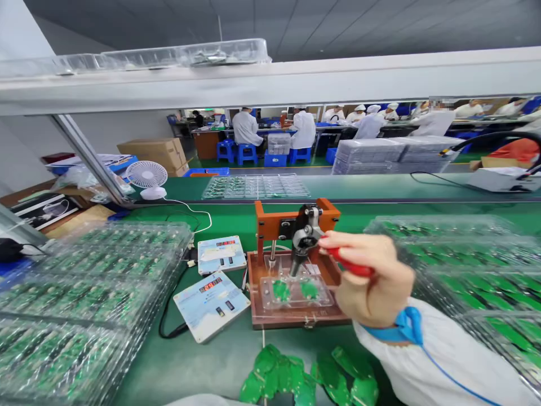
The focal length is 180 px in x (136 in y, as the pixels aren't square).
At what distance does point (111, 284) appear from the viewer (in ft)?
1.088

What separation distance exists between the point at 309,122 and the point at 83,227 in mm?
3549

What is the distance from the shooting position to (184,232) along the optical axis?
0.475 m

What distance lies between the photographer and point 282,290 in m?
0.347

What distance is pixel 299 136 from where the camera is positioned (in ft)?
10.784

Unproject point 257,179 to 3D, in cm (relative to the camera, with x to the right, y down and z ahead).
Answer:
(-8.0, -18.0, 101.5)

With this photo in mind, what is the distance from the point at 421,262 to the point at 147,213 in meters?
0.985

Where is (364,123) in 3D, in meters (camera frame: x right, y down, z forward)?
(1.728, -1.974, 3.574)

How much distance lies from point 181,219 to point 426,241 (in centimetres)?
89.8

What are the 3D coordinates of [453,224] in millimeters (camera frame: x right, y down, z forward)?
(512, 82, 576)

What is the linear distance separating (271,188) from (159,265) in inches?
25.70

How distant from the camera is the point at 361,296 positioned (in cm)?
15.9

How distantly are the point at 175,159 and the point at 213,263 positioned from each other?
202.6cm

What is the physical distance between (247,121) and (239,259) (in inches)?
128.00

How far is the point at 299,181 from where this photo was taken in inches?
38.53

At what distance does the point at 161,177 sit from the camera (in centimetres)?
73.4

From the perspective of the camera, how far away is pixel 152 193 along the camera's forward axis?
78.6 cm

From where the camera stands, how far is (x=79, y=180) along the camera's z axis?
0.674m

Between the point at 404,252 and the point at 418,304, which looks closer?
the point at 418,304
